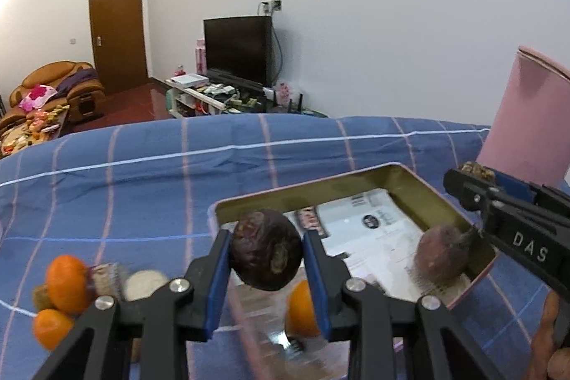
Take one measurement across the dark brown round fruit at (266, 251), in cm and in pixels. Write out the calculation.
Physical size ≈ 3.7 cm
Edge pixels: (261, 290), (272, 209)
Size in the image = √((272 - 261)² + (290 - 209)²) = 82 px
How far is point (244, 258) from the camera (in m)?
0.102
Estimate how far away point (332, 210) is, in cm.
24.4
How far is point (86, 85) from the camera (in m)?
2.356
